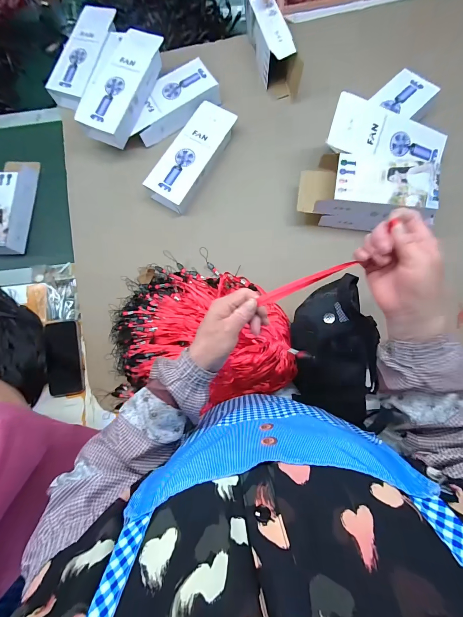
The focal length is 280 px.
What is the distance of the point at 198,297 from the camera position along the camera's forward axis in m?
0.598

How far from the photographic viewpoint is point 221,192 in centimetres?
68.1

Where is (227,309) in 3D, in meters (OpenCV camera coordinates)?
(-0.006, 0.001, 0.359)

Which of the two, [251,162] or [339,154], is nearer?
[339,154]

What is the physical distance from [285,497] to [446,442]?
221mm

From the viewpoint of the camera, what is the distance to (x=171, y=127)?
0.687m

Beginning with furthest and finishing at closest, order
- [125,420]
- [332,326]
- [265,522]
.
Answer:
[332,326] → [125,420] → [265,522]

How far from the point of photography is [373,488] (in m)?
0.221

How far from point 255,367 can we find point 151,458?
261mm

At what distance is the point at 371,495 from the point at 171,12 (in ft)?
3.590

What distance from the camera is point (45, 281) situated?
0.680 m

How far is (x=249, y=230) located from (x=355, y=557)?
0.632 metres

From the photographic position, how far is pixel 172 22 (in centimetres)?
74.8

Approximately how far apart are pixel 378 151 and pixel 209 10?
67.3 cm

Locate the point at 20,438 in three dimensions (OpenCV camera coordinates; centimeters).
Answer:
(-29.9, 18.4, 40.7)

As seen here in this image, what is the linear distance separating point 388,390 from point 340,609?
242 millimetres

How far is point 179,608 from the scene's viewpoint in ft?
0.543

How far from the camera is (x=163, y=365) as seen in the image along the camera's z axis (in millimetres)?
349

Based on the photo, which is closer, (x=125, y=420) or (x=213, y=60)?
(x=125, y=420)

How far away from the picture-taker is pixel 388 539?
187mm

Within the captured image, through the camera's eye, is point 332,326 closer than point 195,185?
Yes

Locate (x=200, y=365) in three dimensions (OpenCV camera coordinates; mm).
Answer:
(-37, 69, 343)

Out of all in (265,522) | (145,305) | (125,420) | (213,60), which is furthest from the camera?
(213,60)
